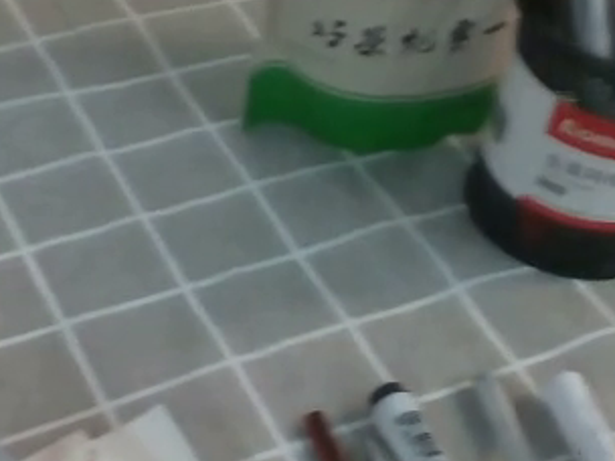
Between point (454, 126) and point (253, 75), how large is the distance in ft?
0.292

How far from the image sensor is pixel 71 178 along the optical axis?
497 mm

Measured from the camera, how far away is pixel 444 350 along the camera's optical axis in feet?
1.486

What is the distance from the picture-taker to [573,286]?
485mm

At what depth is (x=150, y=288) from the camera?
1.505 feet

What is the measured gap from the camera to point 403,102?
0.505m

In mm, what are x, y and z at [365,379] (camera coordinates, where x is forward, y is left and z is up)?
(439, -21, -53)

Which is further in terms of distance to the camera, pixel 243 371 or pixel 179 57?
pixel 179 57

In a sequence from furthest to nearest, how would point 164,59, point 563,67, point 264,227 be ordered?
point 164,59 > point 264,227 > point 563,67

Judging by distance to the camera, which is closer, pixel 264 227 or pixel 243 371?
pixel 243 371

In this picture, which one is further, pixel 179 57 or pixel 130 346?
pixel 179 57

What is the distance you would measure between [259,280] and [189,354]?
0.154 ft

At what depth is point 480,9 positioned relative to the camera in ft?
1.579

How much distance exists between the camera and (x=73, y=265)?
462 millimetres

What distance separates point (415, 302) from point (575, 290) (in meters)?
0.064

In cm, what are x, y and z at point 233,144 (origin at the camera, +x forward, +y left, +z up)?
(52.4, 3.2, 3.7)

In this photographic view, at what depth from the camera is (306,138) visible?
531 millimetres

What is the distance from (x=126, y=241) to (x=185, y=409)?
85 millimetres

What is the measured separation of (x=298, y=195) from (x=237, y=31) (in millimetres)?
115

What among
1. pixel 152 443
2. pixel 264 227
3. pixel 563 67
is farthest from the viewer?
pixel 264 227

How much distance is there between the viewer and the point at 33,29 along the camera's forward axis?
0.566 meters

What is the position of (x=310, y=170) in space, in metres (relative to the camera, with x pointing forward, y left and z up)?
(0.516, -0.001, 0.025)

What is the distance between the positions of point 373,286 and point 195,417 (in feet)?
0.311
